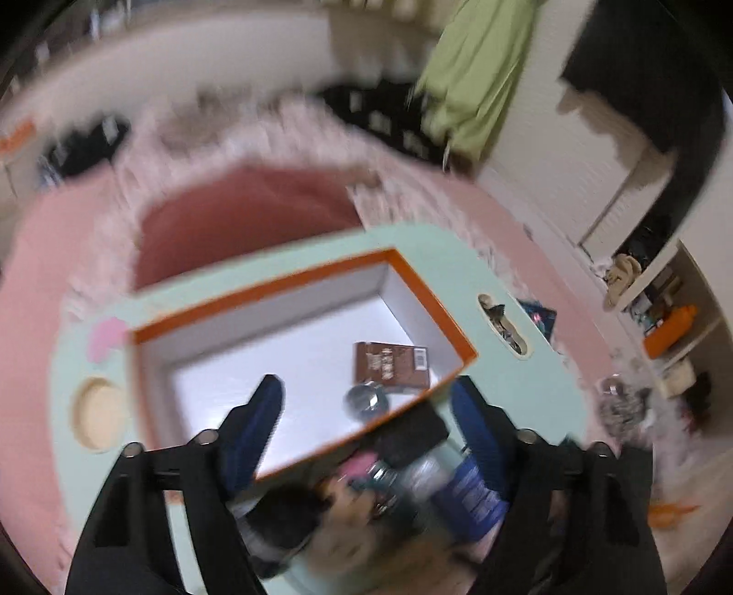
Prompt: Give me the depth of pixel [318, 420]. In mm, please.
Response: 216

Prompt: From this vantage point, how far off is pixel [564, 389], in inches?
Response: 11.0

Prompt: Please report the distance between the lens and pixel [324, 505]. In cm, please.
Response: 15.7

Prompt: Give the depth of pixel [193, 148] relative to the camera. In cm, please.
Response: 64.4

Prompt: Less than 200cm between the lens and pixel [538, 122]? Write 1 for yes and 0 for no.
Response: 1

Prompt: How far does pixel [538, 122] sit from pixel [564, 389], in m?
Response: 0.875

